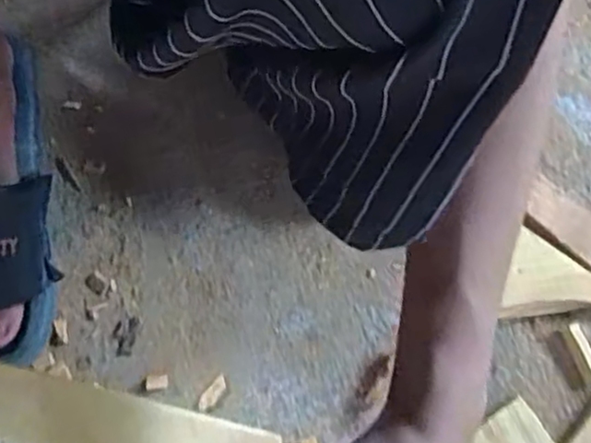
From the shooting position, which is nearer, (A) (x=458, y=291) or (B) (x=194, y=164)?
(A) (x=458, y=291)

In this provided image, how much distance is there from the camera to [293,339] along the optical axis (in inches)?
20.57

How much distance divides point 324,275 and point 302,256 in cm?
2.1

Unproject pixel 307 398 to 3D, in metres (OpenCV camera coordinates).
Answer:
(0.008, 0.121, 0.515)

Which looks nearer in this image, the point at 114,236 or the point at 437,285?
the point at 437,285

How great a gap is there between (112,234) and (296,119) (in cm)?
26.7

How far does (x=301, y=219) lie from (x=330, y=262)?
0.038 m

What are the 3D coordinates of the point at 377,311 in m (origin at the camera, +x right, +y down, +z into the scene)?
(0.059, 0.063, 0.527)

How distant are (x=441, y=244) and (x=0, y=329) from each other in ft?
1.008

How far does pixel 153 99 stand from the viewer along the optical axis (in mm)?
544

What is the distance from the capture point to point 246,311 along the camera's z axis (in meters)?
0.525

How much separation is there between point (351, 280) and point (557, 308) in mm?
151

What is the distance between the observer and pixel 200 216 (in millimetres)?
538

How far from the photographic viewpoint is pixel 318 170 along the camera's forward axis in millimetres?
301

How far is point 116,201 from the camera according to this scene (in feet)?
1.754

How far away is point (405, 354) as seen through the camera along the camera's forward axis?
13.03 inches

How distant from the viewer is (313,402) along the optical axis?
0.514 metres

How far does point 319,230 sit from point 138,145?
154mm

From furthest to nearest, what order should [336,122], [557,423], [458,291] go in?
[557,423] > [458,291] > [336,122]

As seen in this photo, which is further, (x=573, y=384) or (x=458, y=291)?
(x=573, y=384)

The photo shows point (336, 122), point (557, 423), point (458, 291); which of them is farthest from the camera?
point (557, 423)

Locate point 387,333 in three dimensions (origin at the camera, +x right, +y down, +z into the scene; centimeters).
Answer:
(6.6, 7.8, 52.3)

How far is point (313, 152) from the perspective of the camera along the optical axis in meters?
0.301
